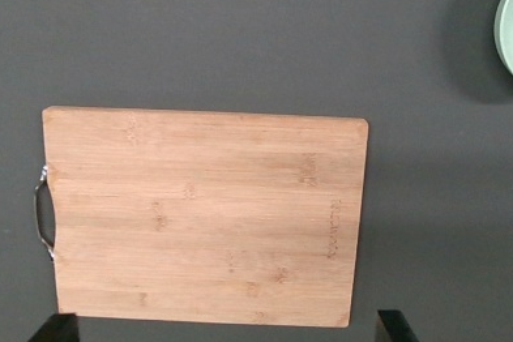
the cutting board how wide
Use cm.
32.3 cm
